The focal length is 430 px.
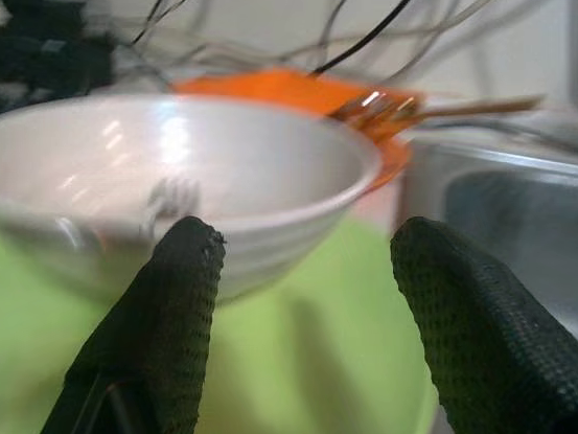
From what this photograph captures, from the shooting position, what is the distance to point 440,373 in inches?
3.11

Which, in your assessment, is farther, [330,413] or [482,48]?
[482,48]

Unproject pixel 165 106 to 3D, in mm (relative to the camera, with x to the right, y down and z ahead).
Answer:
(-63, -57, 213)

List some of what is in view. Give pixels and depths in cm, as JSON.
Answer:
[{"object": "bowl", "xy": [200, 160], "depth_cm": 22.0}]

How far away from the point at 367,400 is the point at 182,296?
0.093 m

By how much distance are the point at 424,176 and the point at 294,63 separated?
9.91 inches

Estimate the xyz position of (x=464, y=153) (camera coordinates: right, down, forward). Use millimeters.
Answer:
(187, -68, 452)

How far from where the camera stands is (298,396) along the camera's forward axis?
0.461ft

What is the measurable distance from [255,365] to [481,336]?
0.100 m

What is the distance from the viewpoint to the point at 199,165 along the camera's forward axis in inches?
8.65

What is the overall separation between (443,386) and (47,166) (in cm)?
17.6

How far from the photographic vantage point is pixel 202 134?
22.0 cm

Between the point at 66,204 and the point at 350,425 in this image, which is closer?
the point at 350,425

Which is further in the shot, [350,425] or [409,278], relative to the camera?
[350,425]

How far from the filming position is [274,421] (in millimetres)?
132

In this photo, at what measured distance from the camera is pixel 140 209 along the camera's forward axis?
0.650 feet

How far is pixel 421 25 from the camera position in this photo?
1.627ft

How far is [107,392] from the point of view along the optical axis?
0.185 feet
